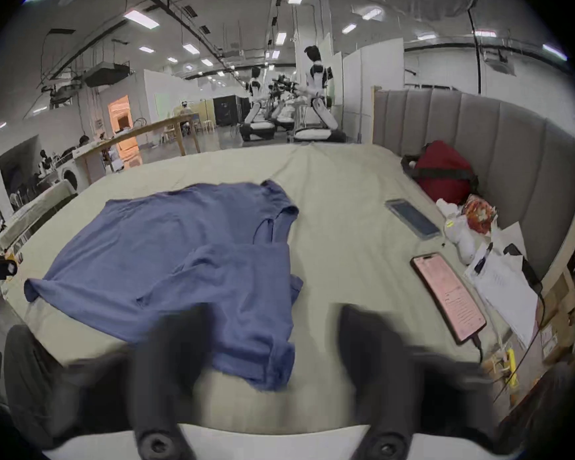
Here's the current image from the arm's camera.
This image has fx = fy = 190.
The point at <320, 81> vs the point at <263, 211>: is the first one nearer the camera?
No
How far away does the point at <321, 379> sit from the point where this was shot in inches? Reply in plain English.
The distance between the lens and the point at <321, 379> is 5.9 inches.
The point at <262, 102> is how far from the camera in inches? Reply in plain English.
The depth of the point at <262, 102> is 122.0 inches.
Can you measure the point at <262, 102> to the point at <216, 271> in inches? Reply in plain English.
Straight-line distance, the point at <262, 102> to the point at <216, 271>: 151.0 inches.
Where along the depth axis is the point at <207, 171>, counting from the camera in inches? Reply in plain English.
The point at <207, 171> is at a depth of 26.3 inches.
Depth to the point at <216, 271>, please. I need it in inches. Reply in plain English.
In this image, the depth of the point at <216, 271> is roughly 9.9 inches.
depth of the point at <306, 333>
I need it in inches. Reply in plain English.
Along the camera's viewing axis, the point at <306, 333> is 7.6 inches out.
